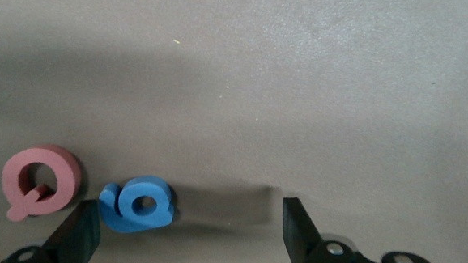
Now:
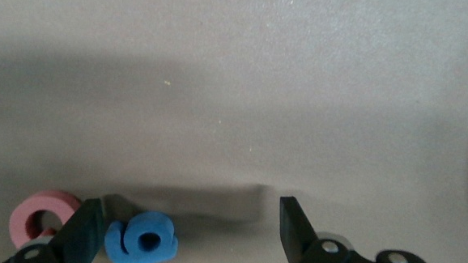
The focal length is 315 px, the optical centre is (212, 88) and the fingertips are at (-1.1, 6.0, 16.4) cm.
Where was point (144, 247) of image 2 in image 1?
[139, 211]
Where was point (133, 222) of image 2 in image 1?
[128, 184]
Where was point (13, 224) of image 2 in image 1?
[6, 175]
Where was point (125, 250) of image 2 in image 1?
[119, 212]
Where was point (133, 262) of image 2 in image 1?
[126, 226]
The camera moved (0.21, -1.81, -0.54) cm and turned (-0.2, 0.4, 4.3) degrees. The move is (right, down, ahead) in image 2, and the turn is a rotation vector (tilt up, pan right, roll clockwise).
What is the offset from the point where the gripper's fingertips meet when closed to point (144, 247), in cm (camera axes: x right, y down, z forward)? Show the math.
In image 1: (139, 211)
Lens distortion: small
Without the rotation = (139, 211) rotated by (0.2, -0.4, -4.3) degrees = (146, 215)
Shift in y = 215 - 247 = -32 px
Pixels from centre = 215 - 88 = 127 px
Depth = (focal length · move down - pixels from centre · move ahead) / shift = (315 · (-1.81) - 127 · (-0.54)) / (-32) = (-570.15 - (-68.58)) / (-32) = -501.57 / (-32) = 15.7 cm
Right of the camera = (x - centre x) · depth / focal length = (144 - 212) · 15.7 / 315 = -3.4 cm
Down from the camera = (y - centre y) · depth / focal length = (247 - 88) · 15.7 / 315 = 7.9 cm
Offset = (right, down, depth) - fingertips = (-3.4, 7.9, 15.7) - (-1.1, 6.0, 16.4) = (-2.3, 1.9, -0.7) cm
Between the fingers? no
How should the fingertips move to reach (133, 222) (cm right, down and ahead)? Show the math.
In image 1: (128, 184)
Lens distortion: small
Without the rotation = (128, 184) rotated by (0.2, -0.4, -4.3) degrees = (133, 189)
Shift in y = 189 - 222 = -33 px
Pixels from centre = 189 - 88 = 101 px
Depth = (focal length · move down - pixels from centre · move ahead) / shift = (315 · (-1.81) - 101 · (-0.54)) / (-33) = (-570.15 - (-54.54)) / (-33) = -515.61 / (-33) = 15.6 cm
Right of the camera = (x - centre x) · depth / focal length = (133 - 212) · 15.6 / 315 = -3.9 cm
Down from the camera = (y - centre y) · depth / focal length = (222 - 88) · 15.6 / 315 = 6.6 cm
Offset = (right, down, depth) - fingertips = (-3.9, 6.6, 15.6) - (-1.1, 6.0, 16.4) = (-2.8, 0.6, -0.8) cm
Between the fingers? maybe
